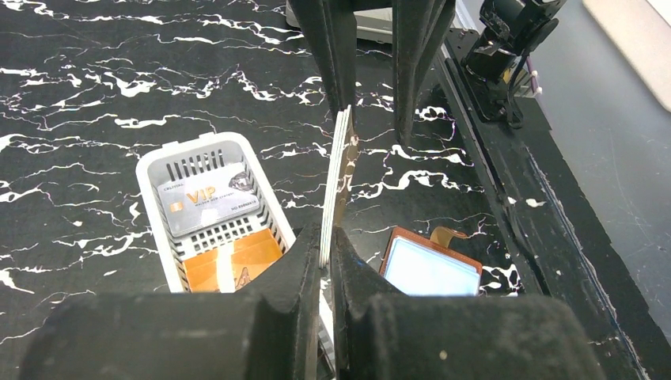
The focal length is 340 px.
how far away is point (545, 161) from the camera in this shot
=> 475 mm.
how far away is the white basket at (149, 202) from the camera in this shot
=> 295 mm.
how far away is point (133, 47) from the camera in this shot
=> 431 mm.
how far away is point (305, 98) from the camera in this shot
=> 445 mm.
